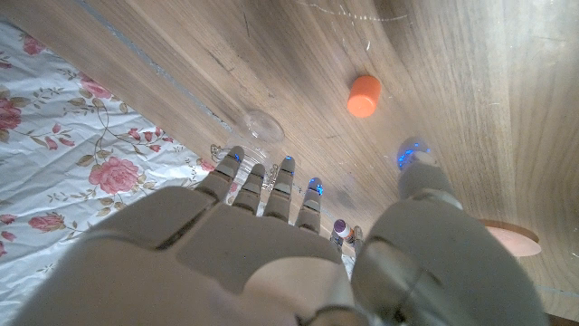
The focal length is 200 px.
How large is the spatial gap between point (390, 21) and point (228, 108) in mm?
248

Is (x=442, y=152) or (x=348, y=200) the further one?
(x=348, y=200)

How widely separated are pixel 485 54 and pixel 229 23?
215mm

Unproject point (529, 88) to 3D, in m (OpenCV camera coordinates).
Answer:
(0.173, -0.055, 0.148)

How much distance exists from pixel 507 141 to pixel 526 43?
0.300 ft

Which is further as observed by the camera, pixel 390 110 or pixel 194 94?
pixel 194 94

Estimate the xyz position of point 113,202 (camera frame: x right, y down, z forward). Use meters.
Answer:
(-0.412, 0.069, 0.464)

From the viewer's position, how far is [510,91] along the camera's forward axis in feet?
0.509

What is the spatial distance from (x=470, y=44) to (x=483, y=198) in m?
0.210

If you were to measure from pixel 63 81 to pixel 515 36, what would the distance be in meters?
0.688

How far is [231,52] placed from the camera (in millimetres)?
230

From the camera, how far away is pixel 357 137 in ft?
0.858

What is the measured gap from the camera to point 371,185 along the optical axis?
1.137 ft

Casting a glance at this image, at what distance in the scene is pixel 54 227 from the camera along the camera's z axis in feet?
1.317

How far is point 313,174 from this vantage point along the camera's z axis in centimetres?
39.6

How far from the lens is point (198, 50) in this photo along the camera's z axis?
0.246 metres

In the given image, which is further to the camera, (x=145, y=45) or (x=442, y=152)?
(x=145, y=45)

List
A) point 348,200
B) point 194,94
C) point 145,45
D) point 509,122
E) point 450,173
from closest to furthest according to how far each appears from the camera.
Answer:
point 509,122
point 450,173
point 145,45
point 194,94
point 348,200

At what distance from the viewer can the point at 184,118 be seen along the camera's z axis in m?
0.418

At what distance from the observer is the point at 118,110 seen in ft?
1.570

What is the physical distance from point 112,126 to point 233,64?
0.417 m

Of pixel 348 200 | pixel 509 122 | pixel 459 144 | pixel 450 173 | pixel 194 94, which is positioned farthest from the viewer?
pixel 348 200

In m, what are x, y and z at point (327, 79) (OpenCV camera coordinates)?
(0.035, -0.087, 0.209)
